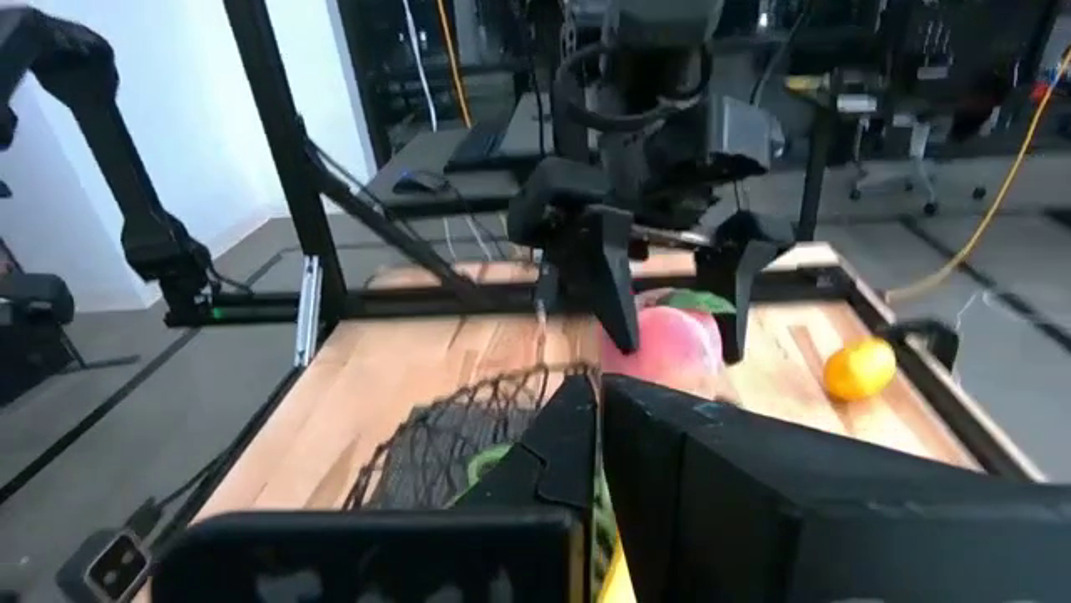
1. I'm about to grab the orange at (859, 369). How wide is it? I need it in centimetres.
7.4 centimetres
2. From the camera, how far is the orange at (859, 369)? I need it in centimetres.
55.0 centimetres
